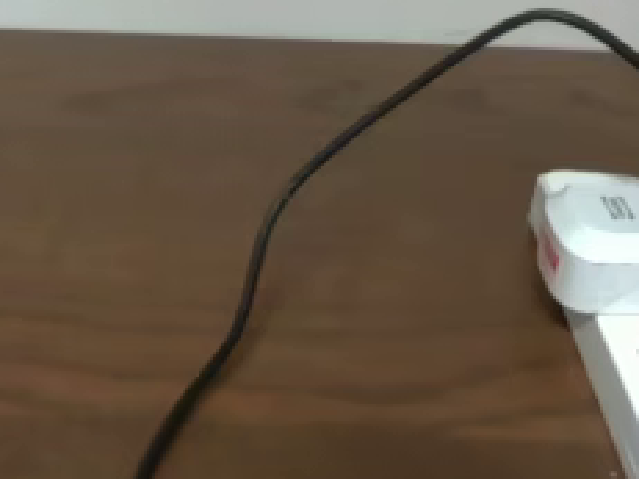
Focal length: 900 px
[request] Now find how far the spot at (167, 380) is from the spot at (626, 214). Give it in cm. Round it.
[reply] It comes to 18 centimetres.
[request] How much distance separates the camera from the spot at (139, 109) (cm)? Round it.
[reply] It's 52 centimetres away.
[request] I'd like the distance from the camera to the spot at (289, 247). Give it in cm. Round it.
[reply] Somewhere near 41 centimetres.
[request] The spot at (167, 380) nearer to the lens than the spot at (532, 258)?
[reply] yes
[request] Range to the spot at (112, 222) (cm)? Round it.
[reply] It's about 43 centimetres away.
[request] How far into the scene is the spot at (521, 98), counting from the camera (cm)? Round it.
[reply] I'd estimate 54 centimetres.
